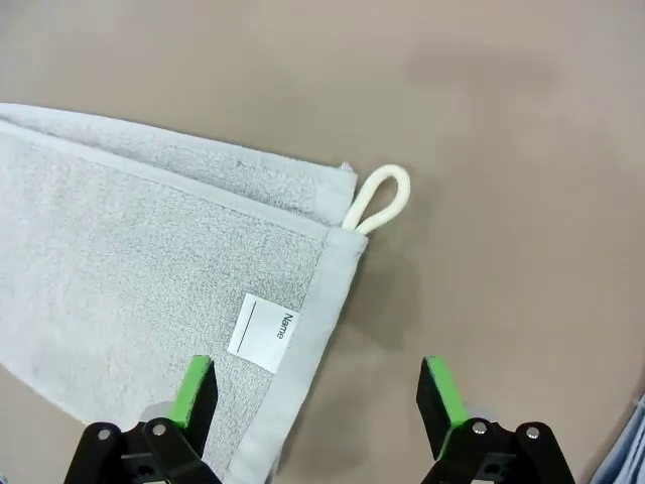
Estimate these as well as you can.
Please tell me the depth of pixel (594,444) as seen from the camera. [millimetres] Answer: The depth is 161 mm.
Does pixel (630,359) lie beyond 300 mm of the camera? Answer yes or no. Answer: No.
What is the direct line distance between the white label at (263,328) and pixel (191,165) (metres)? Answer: approx 0.086 m
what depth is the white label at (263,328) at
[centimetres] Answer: Maybe 17.0 cm.
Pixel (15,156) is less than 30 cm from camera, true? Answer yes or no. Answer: Yes.
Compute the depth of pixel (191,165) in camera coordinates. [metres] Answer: I'd say 0.166 m.
